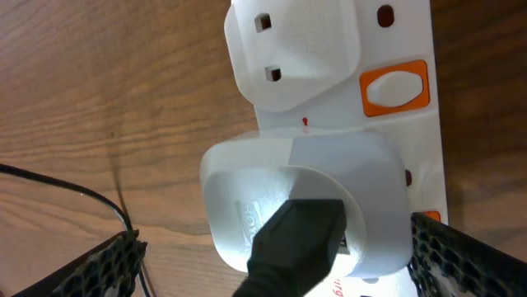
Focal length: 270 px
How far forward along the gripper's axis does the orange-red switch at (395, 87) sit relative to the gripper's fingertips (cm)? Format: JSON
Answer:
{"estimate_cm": 1.7}
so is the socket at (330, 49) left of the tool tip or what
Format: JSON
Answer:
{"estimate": false}
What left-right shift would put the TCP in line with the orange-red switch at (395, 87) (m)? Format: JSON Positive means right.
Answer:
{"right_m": 0.045}
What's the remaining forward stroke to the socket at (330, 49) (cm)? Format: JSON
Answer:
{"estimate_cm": 2.2}
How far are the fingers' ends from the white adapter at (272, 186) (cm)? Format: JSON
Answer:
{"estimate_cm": 3.0}
